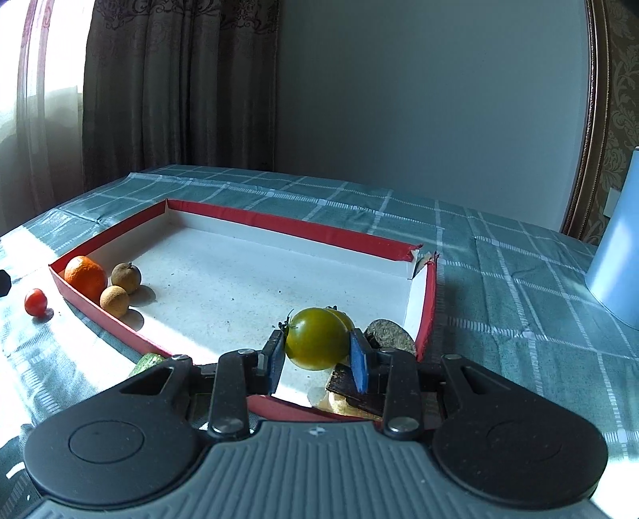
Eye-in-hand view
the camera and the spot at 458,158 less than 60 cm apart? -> Nope.
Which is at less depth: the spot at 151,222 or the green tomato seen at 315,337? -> The green tomato seen at 315,337.
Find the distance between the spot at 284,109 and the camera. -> 119.0 cm.
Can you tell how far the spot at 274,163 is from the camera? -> 133.4 cm.
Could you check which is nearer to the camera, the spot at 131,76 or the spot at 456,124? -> The spot at 131,76.
